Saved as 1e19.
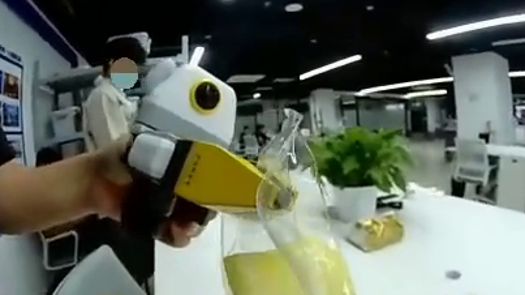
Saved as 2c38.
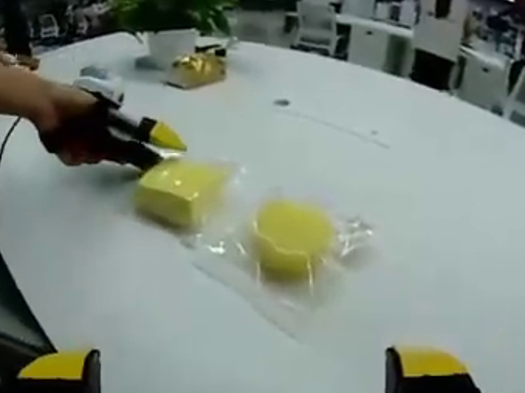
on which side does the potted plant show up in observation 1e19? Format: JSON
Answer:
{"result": "right"}
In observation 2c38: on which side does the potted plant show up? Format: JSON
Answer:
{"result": "left"}
